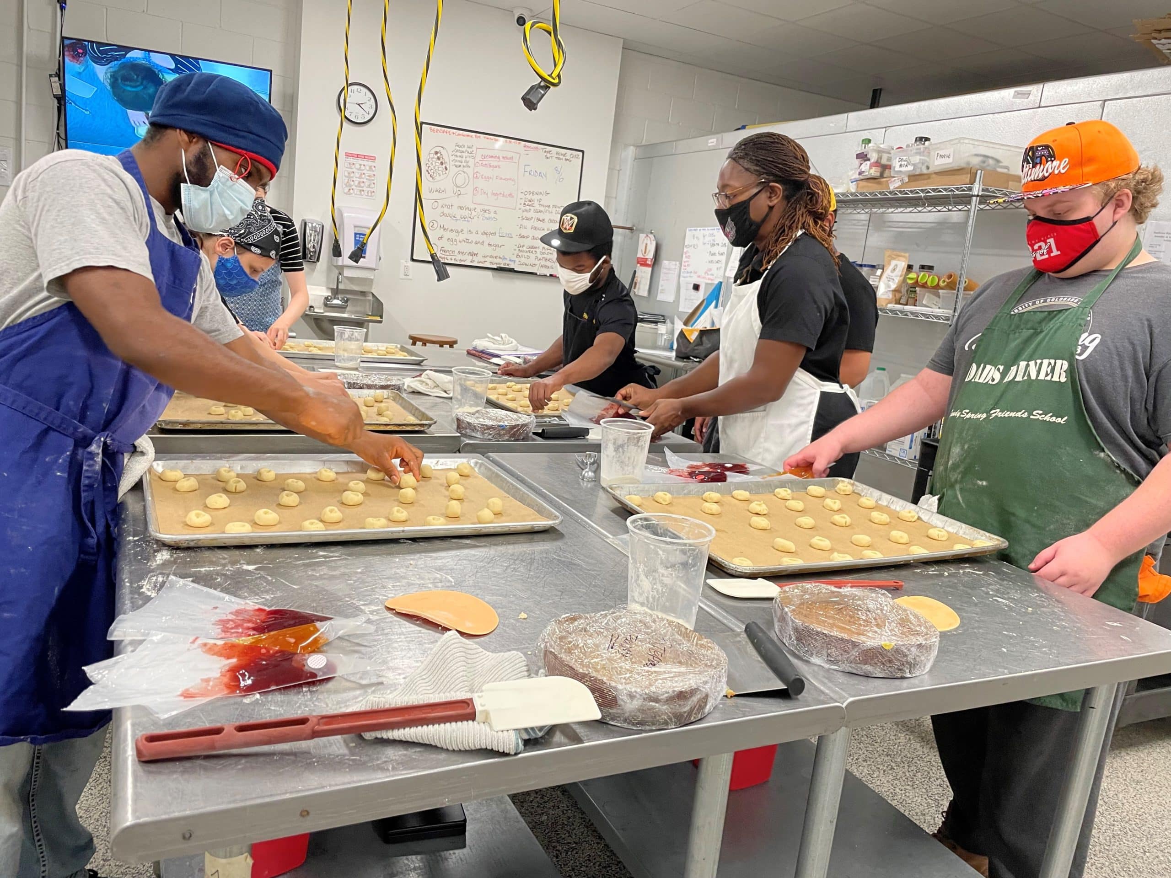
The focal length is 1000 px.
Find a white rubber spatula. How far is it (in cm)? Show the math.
Location: (479, 709)
Opposite edges: (135, 747), (592, 694)
Size in the image = sqrt((592 - 135)**2 + (747 - 694)**2) = 460 px
Real size ~ 43.4 cm
Distance = focal length * real size / size in the image = 1000 * 43.4 / 460 = 94.3 cm
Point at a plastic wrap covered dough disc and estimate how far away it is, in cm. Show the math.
Location: (638, 666)
Opposite edges: (542, 636), (725, 692)
Size in the image = sqrt((725 - 542)**2 + (692 - 636)**2) = 191 px
Real size ~ 20.2 cm
Distance = focal length * real size / size in the image = 1000 * 20.2 / 191 = 105.8 cm
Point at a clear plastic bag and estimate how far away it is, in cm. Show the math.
Location: (201, 672)
Opposite edges: (68, 707), (368, 661)
Size in the image = sqrt((368 - 68)**2 + (707 - 661)**2) = 304 px
Real size ~ 30.6 cm
Distance = focal length * real size / size in the image = 1000 * 30.6 / 304 = 100.7 cm
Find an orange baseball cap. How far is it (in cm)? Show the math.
Location: (1075, 158)
Opposite edges: (1021, 172), (1132, 145)
Size in the image = sqrt((1132 - 1021)**2 + (172 - 145)**2) = 114 px
Real size ~ 18.7 cm
Distance = focal length * real size / size in the image = 1000 * 18.7 / 114 = 164.0 cm
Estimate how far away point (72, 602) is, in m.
1.44
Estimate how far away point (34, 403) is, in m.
1.39
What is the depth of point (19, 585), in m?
1.34
